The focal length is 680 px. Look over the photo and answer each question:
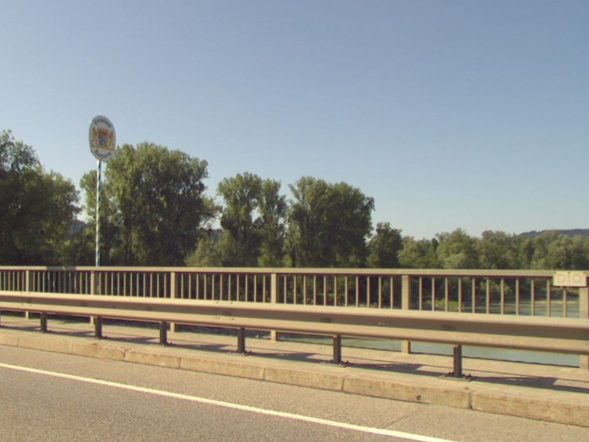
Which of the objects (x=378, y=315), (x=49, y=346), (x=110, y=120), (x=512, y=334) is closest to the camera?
(x=512, y=334)

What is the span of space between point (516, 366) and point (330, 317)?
1972 mm

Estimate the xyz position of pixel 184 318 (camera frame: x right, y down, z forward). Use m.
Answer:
(-1.37, 1.18, 8.41)

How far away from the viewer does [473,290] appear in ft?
26.6

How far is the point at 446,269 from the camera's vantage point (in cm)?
827

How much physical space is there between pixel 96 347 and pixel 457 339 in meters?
4.81

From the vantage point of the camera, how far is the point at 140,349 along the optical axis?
28.6 ft

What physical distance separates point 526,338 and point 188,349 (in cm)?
406

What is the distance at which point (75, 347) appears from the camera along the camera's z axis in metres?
9.15

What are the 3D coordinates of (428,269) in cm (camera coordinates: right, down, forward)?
(153, 56, 839)

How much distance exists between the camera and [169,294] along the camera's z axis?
10.6 m

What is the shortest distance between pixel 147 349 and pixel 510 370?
4.27 metres

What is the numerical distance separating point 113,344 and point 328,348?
9.71ft

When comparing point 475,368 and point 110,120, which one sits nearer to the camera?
point 475,368

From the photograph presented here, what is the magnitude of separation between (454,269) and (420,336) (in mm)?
1536

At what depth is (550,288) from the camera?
7.70 m

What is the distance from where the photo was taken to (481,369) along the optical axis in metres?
7.45

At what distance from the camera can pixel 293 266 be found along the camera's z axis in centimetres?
936

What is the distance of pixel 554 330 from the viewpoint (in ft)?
20.7

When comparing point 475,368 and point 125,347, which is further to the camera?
point 125,347

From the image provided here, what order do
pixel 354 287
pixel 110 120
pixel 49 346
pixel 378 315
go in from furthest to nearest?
pixel 110 120
pixel 49 346
pixel 354 287
pixel 378 315

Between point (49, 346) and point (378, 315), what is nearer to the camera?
point (378, 315)

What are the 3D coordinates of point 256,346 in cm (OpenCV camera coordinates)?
(-51, 160, 900)
